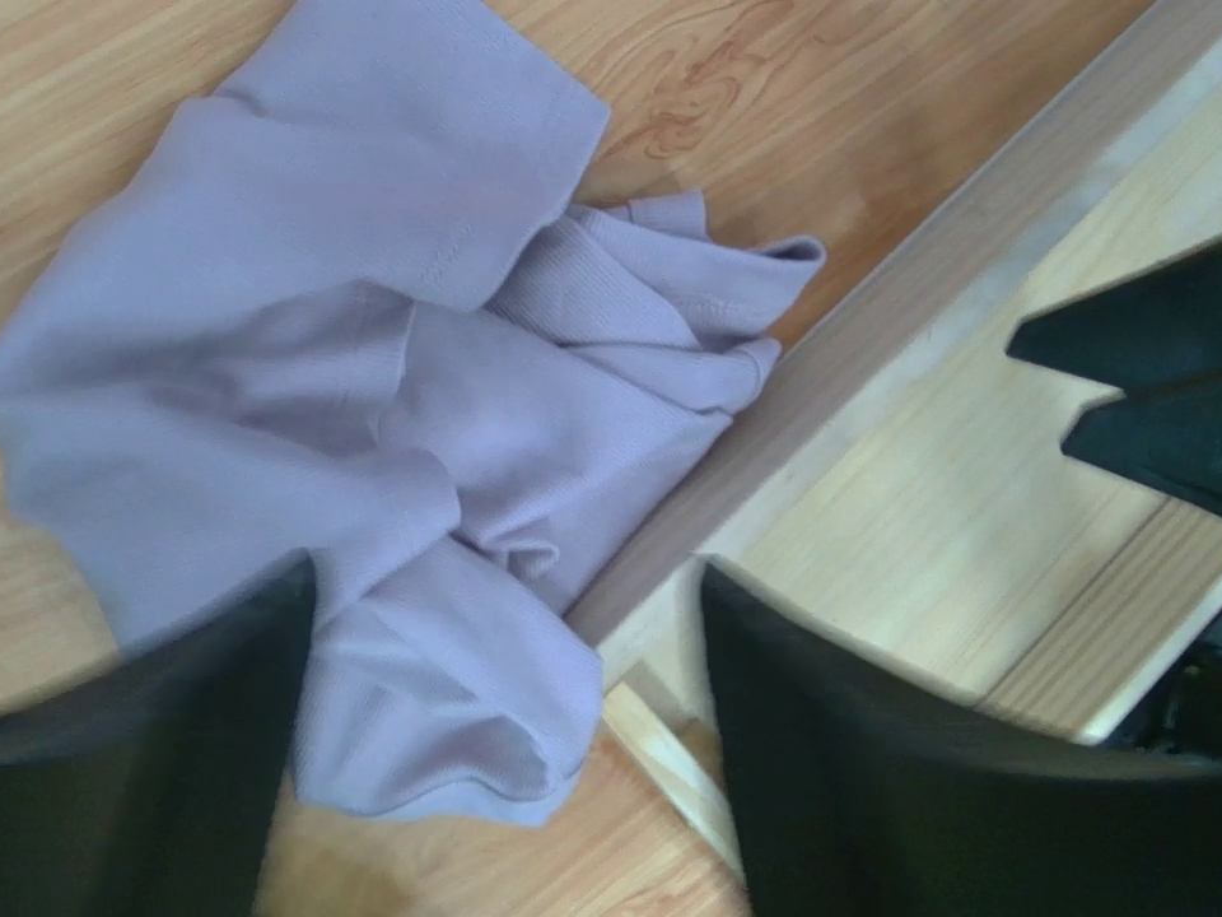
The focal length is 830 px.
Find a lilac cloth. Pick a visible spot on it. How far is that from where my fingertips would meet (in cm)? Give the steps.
Where the fingertips would meet: pixel (506, 572), depth: about 14.9 cm
Lilac cloth: pixel (372, 361), depth: about 22.6 cm
Ahead = object depth - fingertip depth = 22.6 - 14.9 = 7.7 cm
Right of the fingertips: about -3.7 cm
Down from the fingertips: about -4.8 cm
Distance = sqrt(ahead^2 + right^2 + down^2) = sqrt(7.7^2 + (-3.7)^2 + (-4.8)^2) = 9.8 cm
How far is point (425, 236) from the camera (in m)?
0.215
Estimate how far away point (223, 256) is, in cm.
21.2
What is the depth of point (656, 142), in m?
0.299
